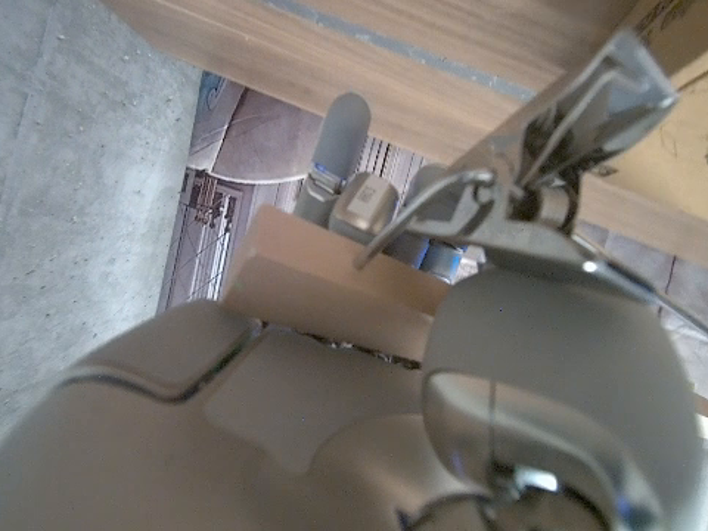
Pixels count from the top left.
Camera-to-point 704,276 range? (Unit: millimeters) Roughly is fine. 480mm
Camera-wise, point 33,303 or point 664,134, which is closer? point 664,134
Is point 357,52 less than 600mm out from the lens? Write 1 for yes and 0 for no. 1
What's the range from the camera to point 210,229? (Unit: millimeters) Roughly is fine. 593mm
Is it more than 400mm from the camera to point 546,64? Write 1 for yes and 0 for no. 0
